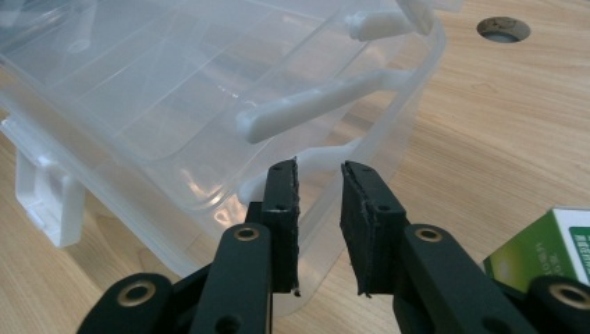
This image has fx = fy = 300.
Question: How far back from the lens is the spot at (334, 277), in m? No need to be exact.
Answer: 0.19m

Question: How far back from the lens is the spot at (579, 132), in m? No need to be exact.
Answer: 0.23m

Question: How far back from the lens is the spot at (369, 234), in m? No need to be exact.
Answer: 0.07m

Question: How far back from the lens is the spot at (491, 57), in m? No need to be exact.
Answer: 0.30m

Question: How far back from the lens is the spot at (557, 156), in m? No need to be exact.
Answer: 0.22m

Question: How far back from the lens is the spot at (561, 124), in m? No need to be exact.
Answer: 0.24m

